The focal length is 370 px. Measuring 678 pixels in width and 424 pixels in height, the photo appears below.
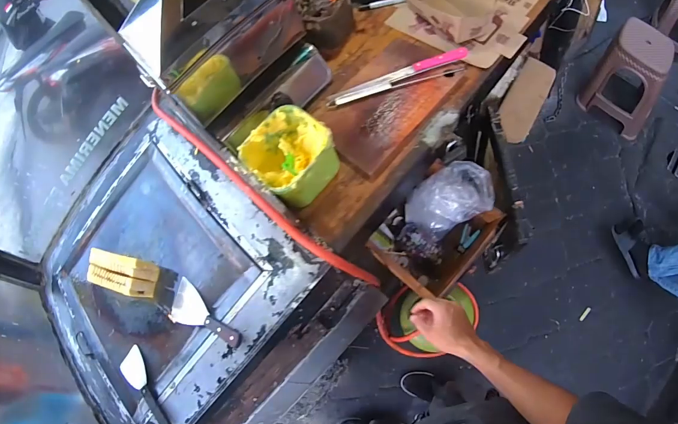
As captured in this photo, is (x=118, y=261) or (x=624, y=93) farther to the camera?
(x=624, y=93)

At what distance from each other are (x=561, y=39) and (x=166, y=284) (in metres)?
1.53

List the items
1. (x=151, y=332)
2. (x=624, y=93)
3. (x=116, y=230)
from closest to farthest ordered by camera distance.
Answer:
(x=151, y=332)
(x=116, y=230)
(x=624, y=93)

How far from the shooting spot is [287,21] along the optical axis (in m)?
0.81

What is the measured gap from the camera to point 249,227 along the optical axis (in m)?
0.73

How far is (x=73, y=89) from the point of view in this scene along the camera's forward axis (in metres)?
1.71

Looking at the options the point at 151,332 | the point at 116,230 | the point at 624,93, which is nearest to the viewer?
the point at 151,332

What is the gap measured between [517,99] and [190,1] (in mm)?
1038

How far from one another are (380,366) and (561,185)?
1.11m

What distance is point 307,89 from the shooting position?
0.75m

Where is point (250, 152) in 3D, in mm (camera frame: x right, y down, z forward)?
(-166, -106, 666)

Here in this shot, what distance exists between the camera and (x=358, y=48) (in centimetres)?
81.4

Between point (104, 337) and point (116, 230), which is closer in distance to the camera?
point (104, 337)

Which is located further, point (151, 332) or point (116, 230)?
point (116, 230)

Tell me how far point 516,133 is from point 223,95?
883 mm

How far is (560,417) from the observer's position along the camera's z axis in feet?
1.15

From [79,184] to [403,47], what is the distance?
0.98 m

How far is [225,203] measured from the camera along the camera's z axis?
2.515ft

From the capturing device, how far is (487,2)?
0.65 metres

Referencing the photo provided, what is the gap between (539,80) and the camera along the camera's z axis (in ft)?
3.50

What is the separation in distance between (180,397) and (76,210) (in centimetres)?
64.5

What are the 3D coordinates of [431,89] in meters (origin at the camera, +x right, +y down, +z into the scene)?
(0.186, -0.246, 0.702)

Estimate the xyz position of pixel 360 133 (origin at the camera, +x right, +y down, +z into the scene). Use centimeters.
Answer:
(4.1, -15.1, 70.2)
